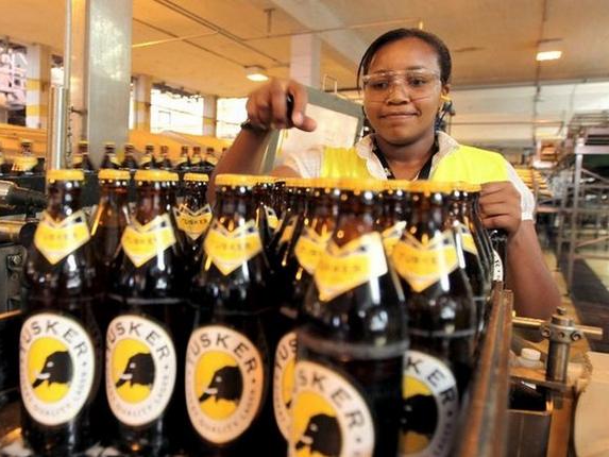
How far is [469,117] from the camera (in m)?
12.3

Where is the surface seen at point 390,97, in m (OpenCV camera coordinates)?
(0.26, -0.39, 1.46)

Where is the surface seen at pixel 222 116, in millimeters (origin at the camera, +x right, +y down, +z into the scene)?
(-2275, -3126, 13762)

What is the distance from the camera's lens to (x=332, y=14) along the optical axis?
682 cm

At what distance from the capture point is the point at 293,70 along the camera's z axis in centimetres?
683

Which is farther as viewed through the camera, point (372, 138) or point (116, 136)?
point (116, 136)

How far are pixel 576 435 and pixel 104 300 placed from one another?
96 centimetres

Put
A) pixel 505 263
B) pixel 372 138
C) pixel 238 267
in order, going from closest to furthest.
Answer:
pixel 238 267 < pixel 505 263 < pixel 372 138

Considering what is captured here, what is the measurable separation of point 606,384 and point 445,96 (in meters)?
1.01

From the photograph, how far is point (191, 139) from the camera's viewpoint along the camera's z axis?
779cm

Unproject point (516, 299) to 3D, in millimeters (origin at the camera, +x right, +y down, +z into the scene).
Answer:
(581, 194, 1337)

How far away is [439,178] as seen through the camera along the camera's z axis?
156 centimetres

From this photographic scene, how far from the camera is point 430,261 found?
1.84 ft

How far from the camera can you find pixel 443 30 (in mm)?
6979

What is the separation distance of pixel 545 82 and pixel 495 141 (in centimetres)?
281

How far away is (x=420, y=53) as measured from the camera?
4.84 feet

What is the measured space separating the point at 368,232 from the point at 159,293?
0.28 metres

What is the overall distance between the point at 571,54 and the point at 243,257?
909cm

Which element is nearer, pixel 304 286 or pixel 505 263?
pixel 304 286

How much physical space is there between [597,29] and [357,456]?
8.03 m

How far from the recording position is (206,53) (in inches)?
344

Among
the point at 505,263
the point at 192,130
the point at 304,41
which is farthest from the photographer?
the point at 192,130

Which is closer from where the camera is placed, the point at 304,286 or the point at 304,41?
the point at 304,286
